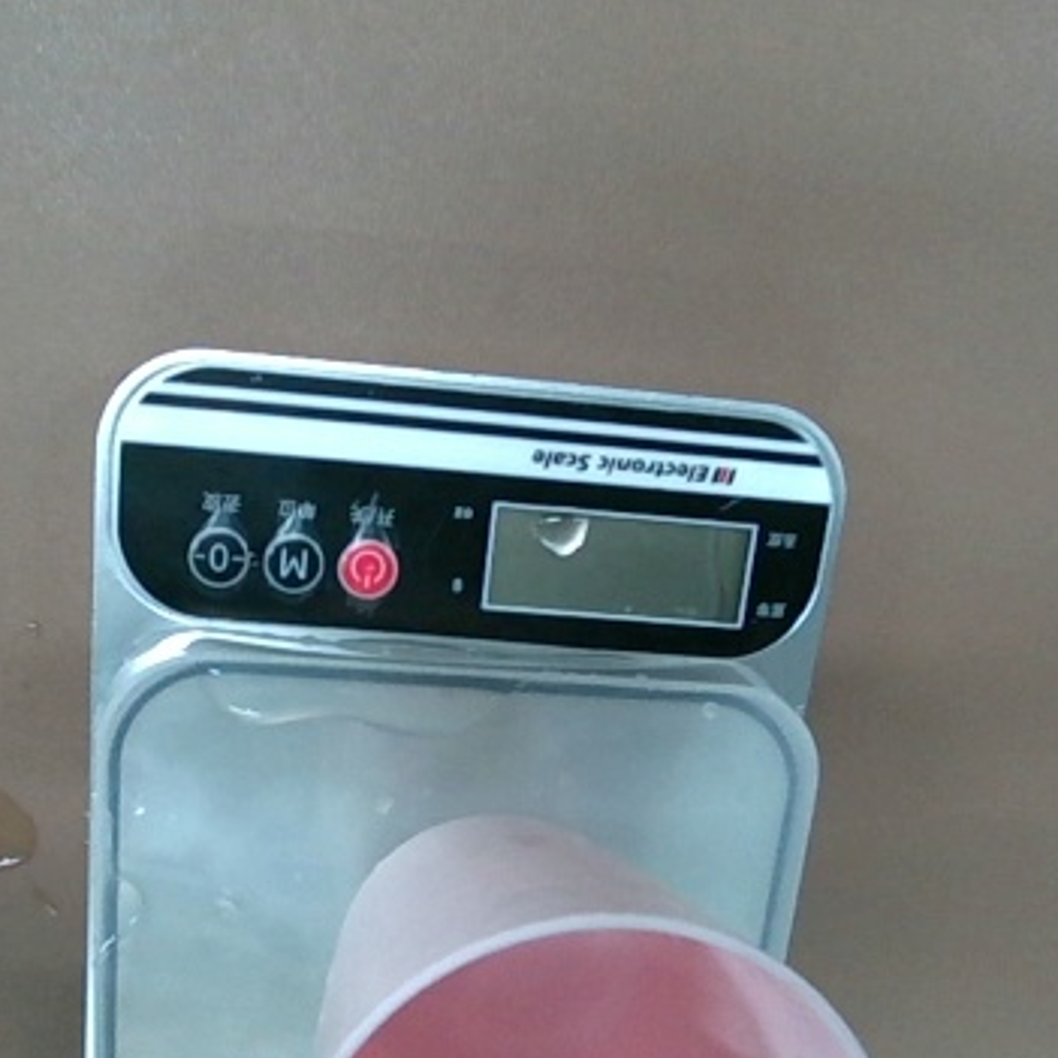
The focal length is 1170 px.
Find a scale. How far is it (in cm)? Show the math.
Pixel: (408, 604)
Endpoints: (93, 783), (811, 797)
Size in the image = √((811 - 93)² + (797 - 783)²) = 718 px
Real size ≈ 14.5 cm
Depth = focal length · real size / size in the image = 1170 · 14.5 / 718 = 23.6 cm
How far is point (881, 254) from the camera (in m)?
0.242
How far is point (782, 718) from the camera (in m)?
0.236
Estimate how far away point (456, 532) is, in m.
0.229
